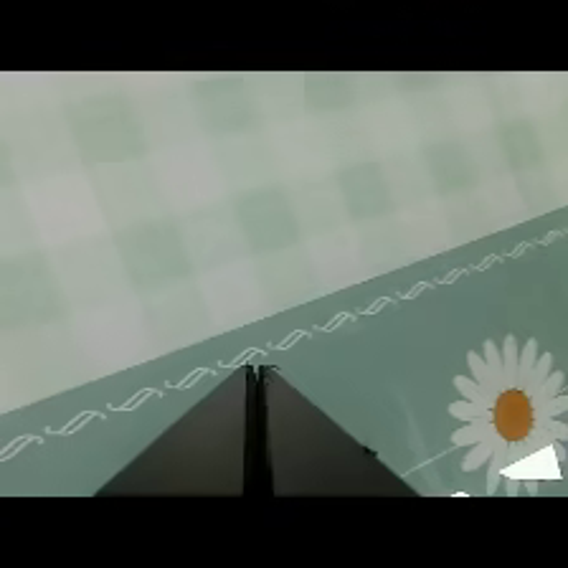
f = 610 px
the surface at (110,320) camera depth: 34.5 centimetres.
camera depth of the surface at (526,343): 47.0 centimetres.
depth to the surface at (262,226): 38.9 centimetres.
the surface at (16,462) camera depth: 31.9 centimetres.
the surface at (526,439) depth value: 46.0 centimetres.
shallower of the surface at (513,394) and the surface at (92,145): The surface at (92,145).
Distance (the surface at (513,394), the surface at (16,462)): 34.7 centimetres.
